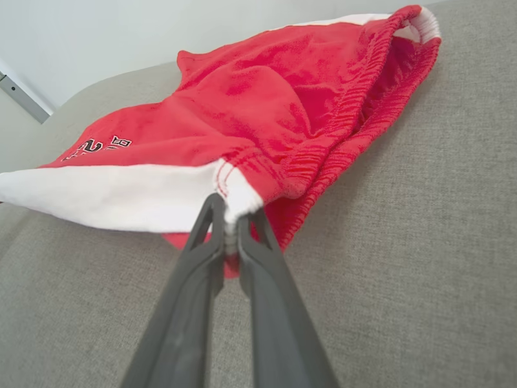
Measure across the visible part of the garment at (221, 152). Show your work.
True size ≈ 27.1 cm
Opposite edges: (12, 203), (402, 109)
Size in pixels = sqrt((402 - 12)^2 + (203 - 109)^2) = 401 px
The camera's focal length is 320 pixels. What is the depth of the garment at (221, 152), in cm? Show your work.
Depth = focal length * true size / size in pixels = 320 * 27.1 / 401 = 21.6 cm
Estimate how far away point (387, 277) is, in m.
0.128
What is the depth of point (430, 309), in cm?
11.5
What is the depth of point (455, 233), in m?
0.127
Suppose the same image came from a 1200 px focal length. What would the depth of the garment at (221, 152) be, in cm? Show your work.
Depth = focal length * true size / size in pixels = 1200 * 27.1 / 401 = 81.1 cm
